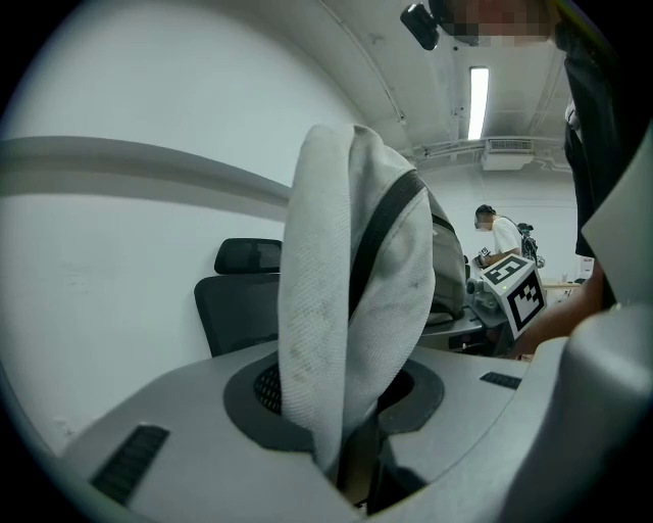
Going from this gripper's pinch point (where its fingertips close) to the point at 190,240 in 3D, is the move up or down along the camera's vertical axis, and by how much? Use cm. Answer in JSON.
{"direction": "up", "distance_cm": 13.7}

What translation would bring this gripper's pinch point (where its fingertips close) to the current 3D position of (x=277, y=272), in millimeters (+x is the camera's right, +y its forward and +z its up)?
(-254, 618, -2)

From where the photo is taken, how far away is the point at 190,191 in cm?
48.6

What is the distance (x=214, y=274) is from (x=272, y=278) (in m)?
0.265

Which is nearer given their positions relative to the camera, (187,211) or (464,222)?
(187,211)

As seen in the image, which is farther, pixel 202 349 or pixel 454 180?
pixel 454 180

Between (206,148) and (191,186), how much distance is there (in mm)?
180

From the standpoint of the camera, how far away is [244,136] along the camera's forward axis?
526 millimetres

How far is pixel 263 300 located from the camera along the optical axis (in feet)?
2.208

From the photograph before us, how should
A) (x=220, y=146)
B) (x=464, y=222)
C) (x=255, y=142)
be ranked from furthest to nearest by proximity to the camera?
(x=464, y=222), (x=255, y=142), (x=220, y=146)

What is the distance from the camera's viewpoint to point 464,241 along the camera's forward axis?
235.9cm

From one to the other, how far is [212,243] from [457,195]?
3.827 meters

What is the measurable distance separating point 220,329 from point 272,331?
233 mm

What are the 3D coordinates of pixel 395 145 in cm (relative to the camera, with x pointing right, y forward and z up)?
(112.0, 207.6, 191.0)

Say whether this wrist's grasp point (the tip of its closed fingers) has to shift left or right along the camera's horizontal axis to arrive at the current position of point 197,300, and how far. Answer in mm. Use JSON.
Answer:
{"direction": "left", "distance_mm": 529}

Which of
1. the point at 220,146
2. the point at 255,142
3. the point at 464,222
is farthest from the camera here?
the point at 464,222

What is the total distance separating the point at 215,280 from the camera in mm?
560

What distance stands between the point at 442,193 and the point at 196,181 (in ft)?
12.275

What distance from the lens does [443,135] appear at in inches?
66.07

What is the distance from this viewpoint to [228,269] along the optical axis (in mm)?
595

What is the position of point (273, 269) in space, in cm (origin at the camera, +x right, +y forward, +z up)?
(-25.7, 71.5, -3.9)

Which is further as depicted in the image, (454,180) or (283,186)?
(454,180)

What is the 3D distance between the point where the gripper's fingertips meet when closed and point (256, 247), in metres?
0.688

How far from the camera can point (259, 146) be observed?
1.924 ft

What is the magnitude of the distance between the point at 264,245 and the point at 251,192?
297 millimetres

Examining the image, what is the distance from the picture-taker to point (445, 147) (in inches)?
75.30

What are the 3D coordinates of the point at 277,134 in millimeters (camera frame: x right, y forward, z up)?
(-267, 658, 671)
